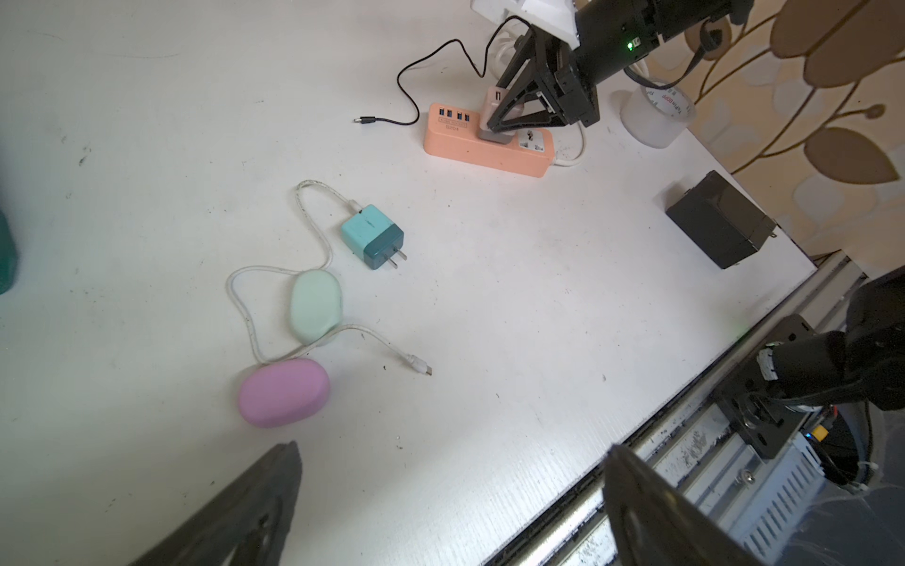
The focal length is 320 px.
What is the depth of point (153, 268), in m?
0.26
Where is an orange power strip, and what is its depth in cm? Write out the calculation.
Pixel: (526, 156)
Opposite edges: (427, 127), (555, 155)
Size in pixels = √((555 − 427)² + (155 − 127)²) = 131 px
True size ≈ 15.5 cm
Depth = focal length × true size / size in pixels = 320 × 15.5 / 131 = 37.9 cm
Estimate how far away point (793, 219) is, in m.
0.52
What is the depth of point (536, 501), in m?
0.25
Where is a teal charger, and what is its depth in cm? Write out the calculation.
Pixel: (372, 234)
Opposite edges: (359, 257), (393, 222)
Size in pixels = √((393 − 359)² + (257 − 222)²) = 49 px
True size ≈ 4.3 cm
Depth = focal length × true size / size in pixels = 320 × 4.3 / 49 = 28.1 cm
